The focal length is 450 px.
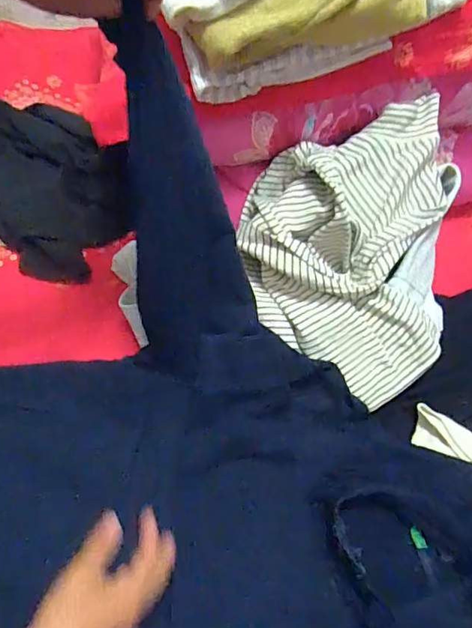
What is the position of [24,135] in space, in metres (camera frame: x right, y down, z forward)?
(-0.342, -0.289, 0.704)

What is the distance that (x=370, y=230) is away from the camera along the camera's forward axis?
0.572 metres

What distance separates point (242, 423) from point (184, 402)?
7.5 cm

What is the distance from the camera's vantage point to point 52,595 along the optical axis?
1.064 ft

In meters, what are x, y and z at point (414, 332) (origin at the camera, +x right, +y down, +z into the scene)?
(0.221, 0.023, 0.587)

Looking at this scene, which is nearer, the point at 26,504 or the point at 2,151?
the point at 26,504

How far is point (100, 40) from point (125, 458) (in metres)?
0.805

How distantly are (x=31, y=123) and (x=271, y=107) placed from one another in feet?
1.373

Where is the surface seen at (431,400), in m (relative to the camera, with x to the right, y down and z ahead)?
(0.251, 0.112, 0.614)

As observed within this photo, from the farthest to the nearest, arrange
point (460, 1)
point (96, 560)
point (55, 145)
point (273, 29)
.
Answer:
1. point (55, 145)
2. point (460, 1)
3. point (273, 29)
4. point (96, 560)

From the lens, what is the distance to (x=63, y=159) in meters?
0.699

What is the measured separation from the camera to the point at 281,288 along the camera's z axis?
0.580 meters

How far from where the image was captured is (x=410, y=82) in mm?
583

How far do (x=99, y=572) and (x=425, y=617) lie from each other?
36.4 centimetres

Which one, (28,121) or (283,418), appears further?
(28,121)

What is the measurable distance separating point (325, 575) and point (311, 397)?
0.196m

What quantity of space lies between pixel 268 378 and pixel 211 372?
0.069 metres

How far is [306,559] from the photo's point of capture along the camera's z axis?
20.90 inches

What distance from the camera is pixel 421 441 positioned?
1.951ft

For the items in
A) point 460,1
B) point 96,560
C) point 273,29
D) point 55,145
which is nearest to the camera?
point 96,560

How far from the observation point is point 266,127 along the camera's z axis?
56.2 centimetres

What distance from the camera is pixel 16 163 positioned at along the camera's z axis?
702mm

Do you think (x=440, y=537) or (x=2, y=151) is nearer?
(x=440, y=537)
